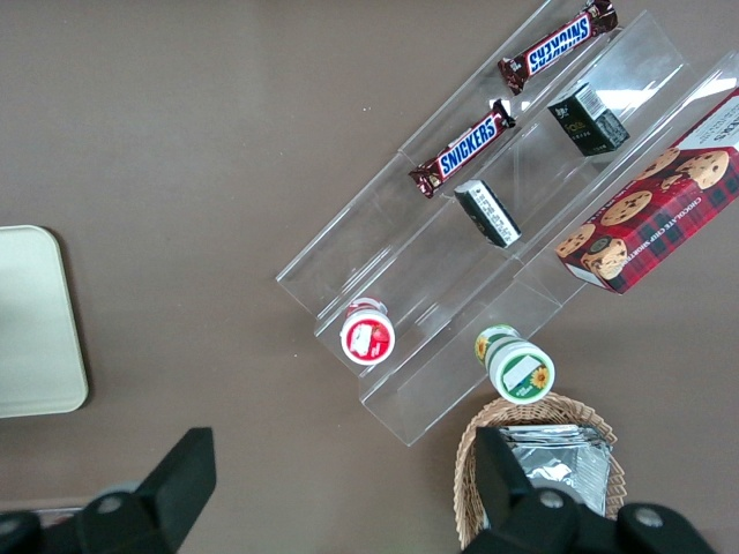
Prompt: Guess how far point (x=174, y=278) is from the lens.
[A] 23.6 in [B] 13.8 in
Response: A

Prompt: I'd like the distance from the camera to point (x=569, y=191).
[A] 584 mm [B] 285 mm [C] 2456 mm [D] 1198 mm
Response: A

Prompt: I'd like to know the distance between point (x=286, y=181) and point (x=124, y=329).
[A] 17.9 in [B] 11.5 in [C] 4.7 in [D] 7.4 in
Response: B

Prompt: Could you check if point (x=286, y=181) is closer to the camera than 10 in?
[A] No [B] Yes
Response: A

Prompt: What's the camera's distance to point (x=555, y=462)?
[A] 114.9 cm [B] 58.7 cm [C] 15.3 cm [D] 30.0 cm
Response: B

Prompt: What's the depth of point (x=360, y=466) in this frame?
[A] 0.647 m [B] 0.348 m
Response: A

